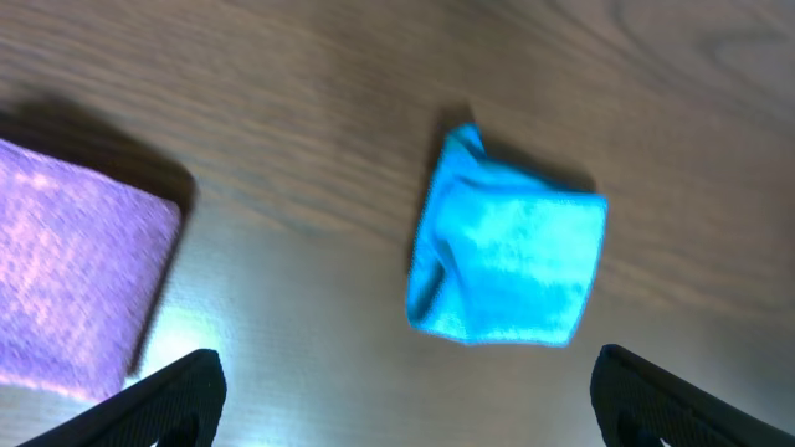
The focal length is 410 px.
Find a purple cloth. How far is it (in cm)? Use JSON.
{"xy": [90, 230], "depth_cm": 22.9}
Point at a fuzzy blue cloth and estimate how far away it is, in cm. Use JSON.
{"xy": [509, 229], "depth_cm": 29.0}
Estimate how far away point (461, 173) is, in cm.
26.7
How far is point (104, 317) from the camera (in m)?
0.243
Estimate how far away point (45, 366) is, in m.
0.234
